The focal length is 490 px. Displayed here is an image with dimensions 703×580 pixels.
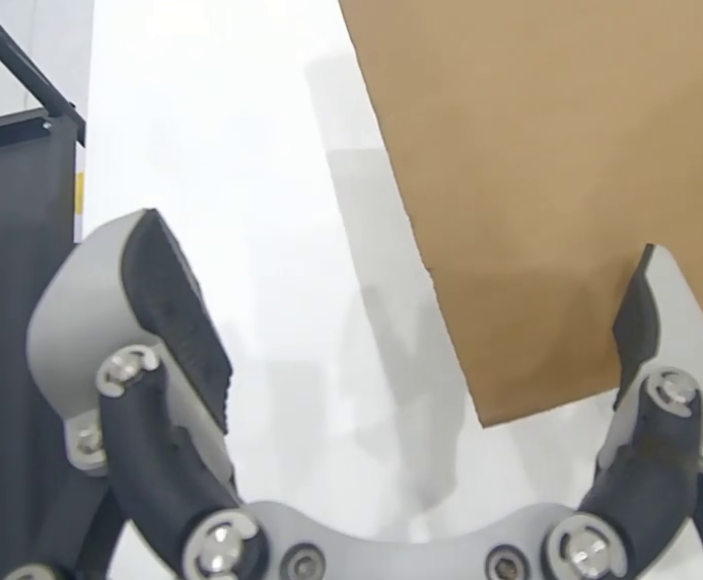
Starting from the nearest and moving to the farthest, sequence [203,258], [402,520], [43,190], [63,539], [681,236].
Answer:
[63,539]
[681,236]
[402,520]
[203,258]
[43,190]

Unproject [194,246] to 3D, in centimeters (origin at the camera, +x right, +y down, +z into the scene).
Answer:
(-8.8, -2.5, 28.2)

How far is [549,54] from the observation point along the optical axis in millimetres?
138

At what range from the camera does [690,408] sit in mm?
76

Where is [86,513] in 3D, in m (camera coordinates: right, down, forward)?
(-0.042, 0.035, 0.084)

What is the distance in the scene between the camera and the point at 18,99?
3.640ft

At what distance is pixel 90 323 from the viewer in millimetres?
89

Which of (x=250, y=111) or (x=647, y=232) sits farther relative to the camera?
(x=250, y=111)

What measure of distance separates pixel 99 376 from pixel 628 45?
0.16 metres

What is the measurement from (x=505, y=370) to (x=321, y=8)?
0.31 meters

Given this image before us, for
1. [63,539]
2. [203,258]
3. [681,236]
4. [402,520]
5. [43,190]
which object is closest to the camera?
[63,539]

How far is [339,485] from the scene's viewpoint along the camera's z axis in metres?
0.24

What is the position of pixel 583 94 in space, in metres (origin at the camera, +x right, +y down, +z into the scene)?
(0.069, -0.058, 0.132)

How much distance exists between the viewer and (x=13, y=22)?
1209 mm

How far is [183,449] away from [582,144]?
124 mm

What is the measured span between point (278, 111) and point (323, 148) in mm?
42

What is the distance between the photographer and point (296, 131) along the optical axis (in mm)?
302

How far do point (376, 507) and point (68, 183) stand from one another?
544 mm

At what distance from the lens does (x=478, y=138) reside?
0.14m

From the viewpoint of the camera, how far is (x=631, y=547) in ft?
0.20

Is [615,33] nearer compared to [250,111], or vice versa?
[615,33]

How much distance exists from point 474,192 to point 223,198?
0.19 m

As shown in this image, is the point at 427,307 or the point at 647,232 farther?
the point at 427,307
